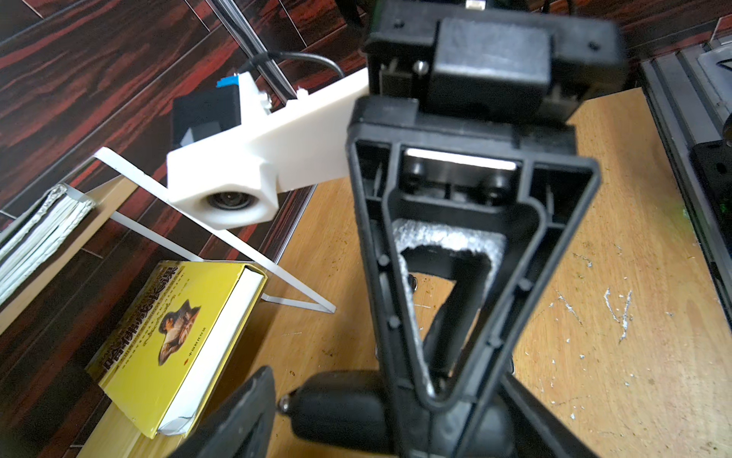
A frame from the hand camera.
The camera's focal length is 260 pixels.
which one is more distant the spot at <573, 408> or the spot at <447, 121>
the spot at <573, 408>
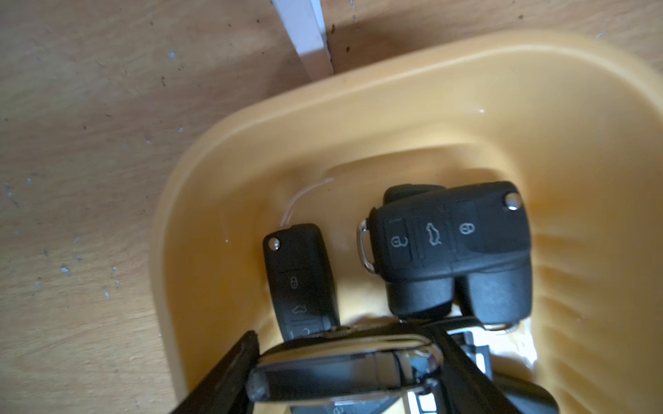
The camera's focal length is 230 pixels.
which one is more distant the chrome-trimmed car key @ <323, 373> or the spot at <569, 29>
the spot at <569, 29>
